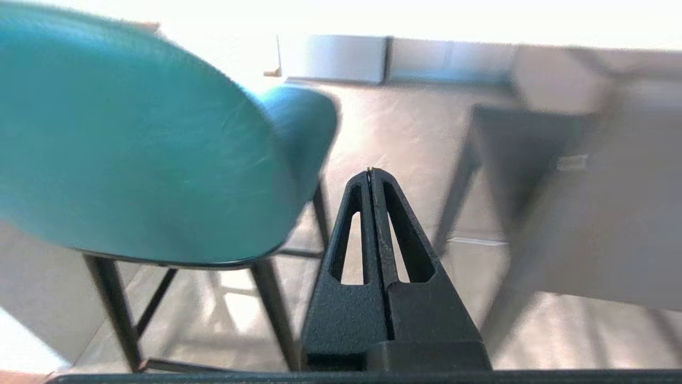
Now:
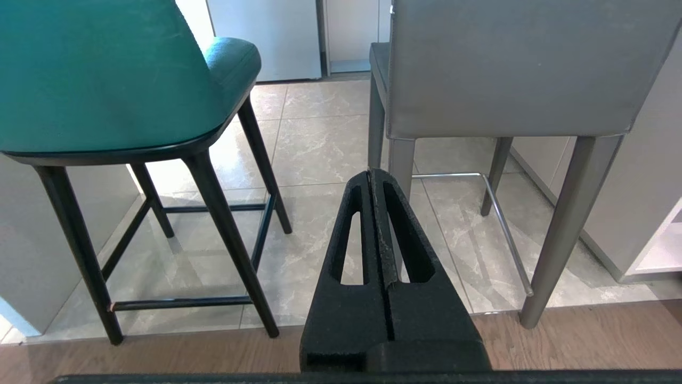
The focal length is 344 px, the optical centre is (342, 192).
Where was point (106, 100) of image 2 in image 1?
[163, 224]
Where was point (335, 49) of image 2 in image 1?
[400, 55]
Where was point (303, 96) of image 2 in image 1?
[359, 105]
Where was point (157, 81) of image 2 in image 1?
[230, 211]
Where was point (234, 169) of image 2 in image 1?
hidden
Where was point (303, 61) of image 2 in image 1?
[362, 65]
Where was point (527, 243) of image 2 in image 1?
[607, 342]
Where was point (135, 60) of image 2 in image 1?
[205, 192]
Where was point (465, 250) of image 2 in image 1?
[532, 339]
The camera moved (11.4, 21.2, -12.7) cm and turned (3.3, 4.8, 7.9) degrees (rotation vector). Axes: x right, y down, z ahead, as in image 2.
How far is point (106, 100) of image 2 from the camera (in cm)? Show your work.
In image 1: (163, 224)
Lens distortion: small
With the camera's turn undone = (163, 224) rotated by (-3.3, -4.8, -7.9) degrees = (131, 274)
Parallax in y = 274 − 100 = 174 px
Pixels from centre = 274 − 192 = 82 px
Depth = (focal length × move down − pixels from centre × move ahead) ÷ parallax = (344 × 21.2 − 82 × (-12.7)) ÷ 174 = (7292.8 − (-1041.4)) ÷ 174 = 8334.2 ÷ 174 = 47.9 cm
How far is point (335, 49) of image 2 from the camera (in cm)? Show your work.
In image 1: (400, 55)
Lens distortion: small
With the camera's turn undone = (400, 55) rotated by (-3.3, -4.8, -7.9) degrees = (352, 74)
Parallax in y = 74 − 49 = 25 px
Pixels from centre = 74 − 192 = -118 px
Depth = (focal length × move down − pixels from centre × move ahead) ÷ parallax = (344 × 21.2 − (-118) × (-12.7)) ÷ 25 = (7292.8 − 1498.6) ÷ 25 = 5794.2 ÷ 25 = 231.8 cm
